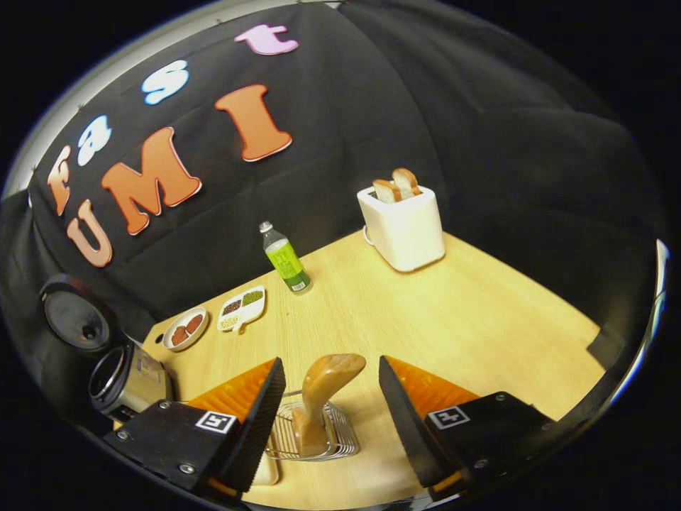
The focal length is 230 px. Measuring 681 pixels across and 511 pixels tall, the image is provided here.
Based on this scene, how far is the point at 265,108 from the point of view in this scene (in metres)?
0.512

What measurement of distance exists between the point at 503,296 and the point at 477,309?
0.050m

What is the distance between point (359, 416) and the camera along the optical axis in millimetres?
208

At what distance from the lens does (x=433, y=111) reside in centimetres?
55.7

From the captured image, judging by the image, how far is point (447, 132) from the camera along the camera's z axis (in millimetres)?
577

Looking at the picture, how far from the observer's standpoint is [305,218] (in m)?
0.697

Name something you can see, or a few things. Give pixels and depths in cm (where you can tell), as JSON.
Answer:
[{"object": "wire chopstick holder", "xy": [339, 443]}, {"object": "green bottle", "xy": [286, 259], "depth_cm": 47.5}, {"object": "small round plate", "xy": [186, 330]}, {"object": "wooden spoon", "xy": [325, 387]}, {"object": "white toaster", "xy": [403, 220], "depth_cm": 36.5}, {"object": "divided dish", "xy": [241, 309], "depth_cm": 54.8}]

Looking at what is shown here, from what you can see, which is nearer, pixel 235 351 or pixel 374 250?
pixel 235 351

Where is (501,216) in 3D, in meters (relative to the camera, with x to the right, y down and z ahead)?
(0.523, -0.144, 0.590)

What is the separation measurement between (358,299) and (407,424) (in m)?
0.347

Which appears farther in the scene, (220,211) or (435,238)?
(220,211)

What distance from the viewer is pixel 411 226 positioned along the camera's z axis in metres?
0.370

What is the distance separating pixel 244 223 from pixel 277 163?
0.236 meters

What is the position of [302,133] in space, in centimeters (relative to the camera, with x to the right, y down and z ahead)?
(-10.7, -41.4, 57.6)

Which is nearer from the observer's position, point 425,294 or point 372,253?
point 425,294

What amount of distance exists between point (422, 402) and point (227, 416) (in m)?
0.089

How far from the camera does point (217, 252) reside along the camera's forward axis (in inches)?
26.68

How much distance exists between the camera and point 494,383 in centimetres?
17.0
